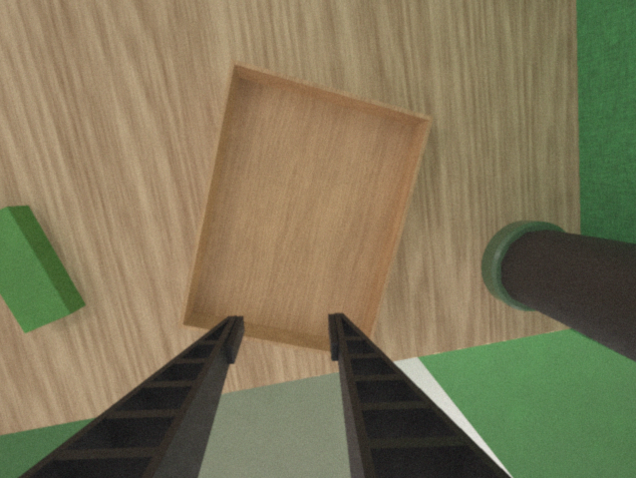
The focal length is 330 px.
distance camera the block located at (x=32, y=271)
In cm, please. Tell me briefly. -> Approximately 27.3 cm.
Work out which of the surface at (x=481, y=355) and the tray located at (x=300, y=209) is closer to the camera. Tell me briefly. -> The tray located at (x=300, y=209) is the nearer one.
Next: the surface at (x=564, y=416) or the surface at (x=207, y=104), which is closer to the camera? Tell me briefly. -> It's the surface at (x=207, y=104).
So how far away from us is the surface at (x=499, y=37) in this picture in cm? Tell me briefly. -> Estimated at 30.5 cm.
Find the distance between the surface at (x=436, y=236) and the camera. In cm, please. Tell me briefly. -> Maybe 32.6 cm.
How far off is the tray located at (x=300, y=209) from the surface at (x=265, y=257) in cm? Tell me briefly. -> Looks like 5.6 cm.
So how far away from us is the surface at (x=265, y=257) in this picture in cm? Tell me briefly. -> It's roughly 31.0 cm from the lens.
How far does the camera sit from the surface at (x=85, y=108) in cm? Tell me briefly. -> It's roughly 28.1 cm from the lens.
